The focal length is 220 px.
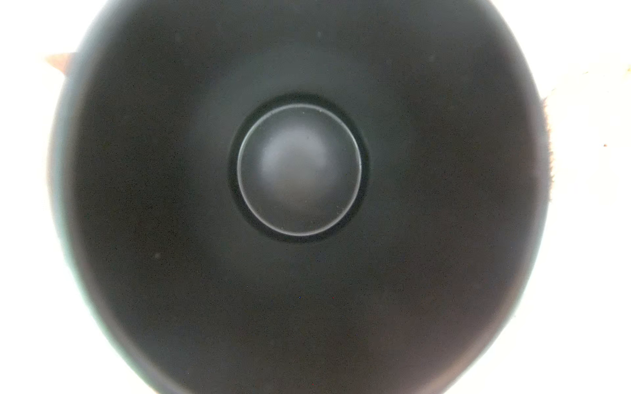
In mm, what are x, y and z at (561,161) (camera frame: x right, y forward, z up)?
(183, 159, 19)

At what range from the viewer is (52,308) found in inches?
5.73

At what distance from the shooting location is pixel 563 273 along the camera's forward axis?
16.8cm

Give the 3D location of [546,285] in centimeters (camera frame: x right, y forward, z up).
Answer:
(18.0, 16.7, -6.8)

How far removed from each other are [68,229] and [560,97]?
26.8cm

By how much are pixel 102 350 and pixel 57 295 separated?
0.147 ft

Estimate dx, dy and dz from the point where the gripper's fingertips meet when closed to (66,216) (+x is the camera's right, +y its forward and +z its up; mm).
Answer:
(-58, -40, 45)

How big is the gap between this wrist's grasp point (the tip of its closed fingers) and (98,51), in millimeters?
105

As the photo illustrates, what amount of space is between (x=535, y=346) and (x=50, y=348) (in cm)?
34.5

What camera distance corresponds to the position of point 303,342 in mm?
71

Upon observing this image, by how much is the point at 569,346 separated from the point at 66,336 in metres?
0.362

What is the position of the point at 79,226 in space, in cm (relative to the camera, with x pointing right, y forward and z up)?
(-5.8, 5.6, -0.9)

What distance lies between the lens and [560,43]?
15.5 centimetres

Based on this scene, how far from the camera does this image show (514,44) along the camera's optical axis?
0.061 m

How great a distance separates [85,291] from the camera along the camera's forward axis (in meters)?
0.054

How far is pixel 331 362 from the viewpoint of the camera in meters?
0.065

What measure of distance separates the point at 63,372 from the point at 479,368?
0.959ft

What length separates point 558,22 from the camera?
0.506ft

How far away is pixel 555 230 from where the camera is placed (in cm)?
16.5
